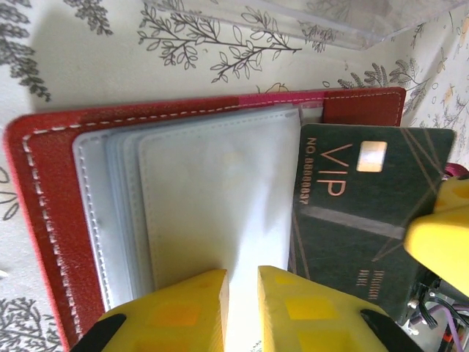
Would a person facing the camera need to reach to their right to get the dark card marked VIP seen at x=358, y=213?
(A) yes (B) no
B
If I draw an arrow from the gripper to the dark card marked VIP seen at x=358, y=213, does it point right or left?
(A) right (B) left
A
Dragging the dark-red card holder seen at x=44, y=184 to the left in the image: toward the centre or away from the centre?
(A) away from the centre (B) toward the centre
A
